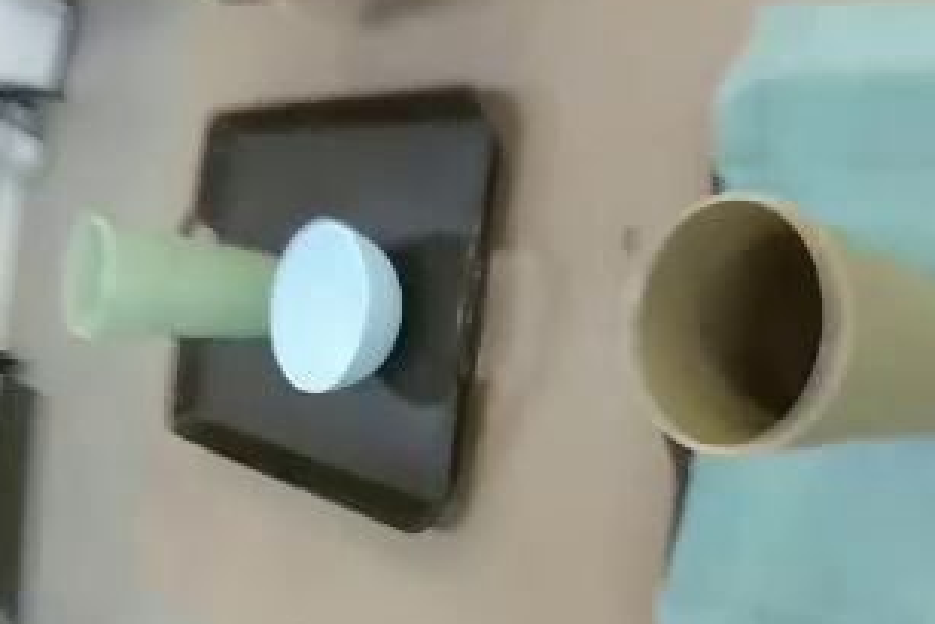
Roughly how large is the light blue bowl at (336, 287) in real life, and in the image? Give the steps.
Real size ≈ 10.9 cm
Edge pixels: (335, 220), (335, 388)
Apparent size = 388 − 220 = 168 px
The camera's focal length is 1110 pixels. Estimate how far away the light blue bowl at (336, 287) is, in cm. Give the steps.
Distance from the camera = focal length × real size / apparent size = 1110 × 10.9 / 168 = 72.0 cm
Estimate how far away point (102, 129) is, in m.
3.36
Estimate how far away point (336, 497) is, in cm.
75.0
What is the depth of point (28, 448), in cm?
368.2
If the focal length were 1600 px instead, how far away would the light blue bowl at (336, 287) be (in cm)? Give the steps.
Distance from the camera = focal length × real size / apparent size = 1600 × 10.9 / 168 = 103.8 cm
